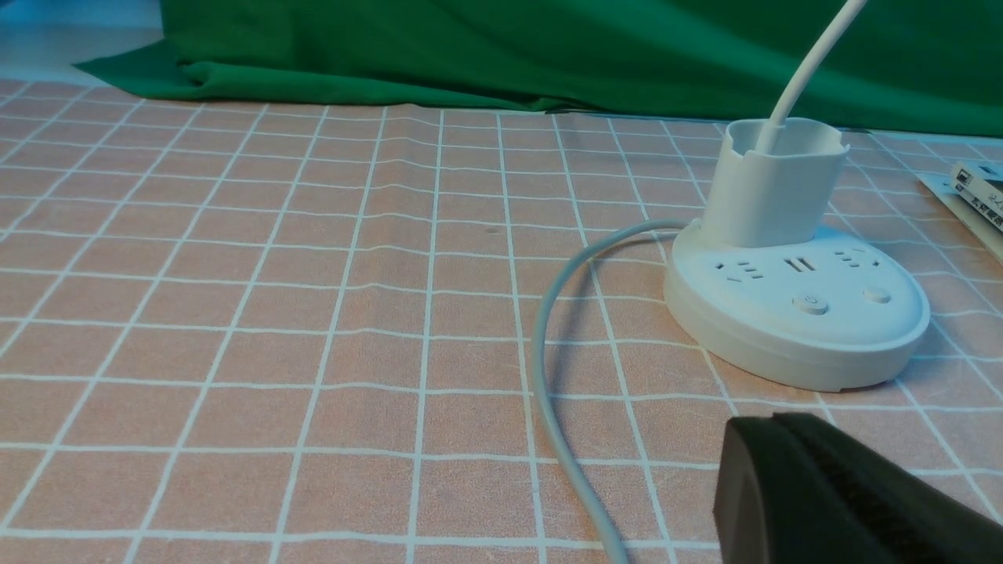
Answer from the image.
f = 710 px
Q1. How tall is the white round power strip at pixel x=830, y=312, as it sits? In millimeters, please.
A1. 33mm

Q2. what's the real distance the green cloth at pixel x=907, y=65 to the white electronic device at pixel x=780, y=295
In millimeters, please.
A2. 411mm

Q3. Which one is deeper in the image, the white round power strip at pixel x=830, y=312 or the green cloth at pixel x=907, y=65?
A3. the green cloth

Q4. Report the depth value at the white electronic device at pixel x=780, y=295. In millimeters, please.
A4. 358mm

